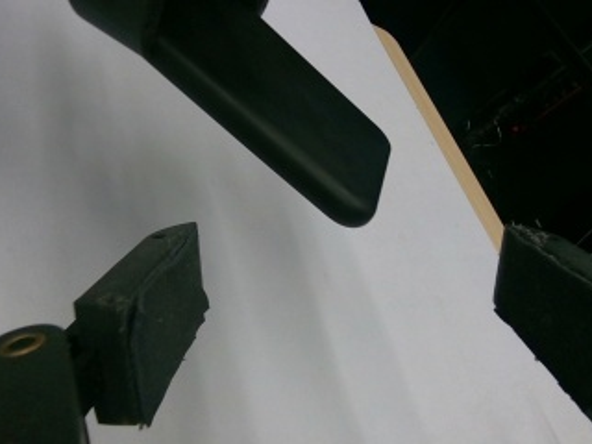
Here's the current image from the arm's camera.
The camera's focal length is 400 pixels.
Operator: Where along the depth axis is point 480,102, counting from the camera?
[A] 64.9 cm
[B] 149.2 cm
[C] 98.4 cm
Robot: [B]
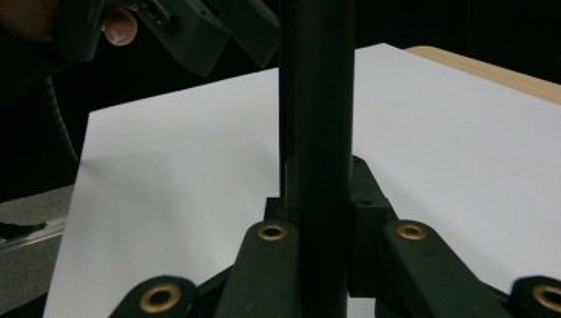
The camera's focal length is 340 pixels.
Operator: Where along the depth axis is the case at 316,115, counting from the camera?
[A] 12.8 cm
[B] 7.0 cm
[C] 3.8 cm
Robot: [B]
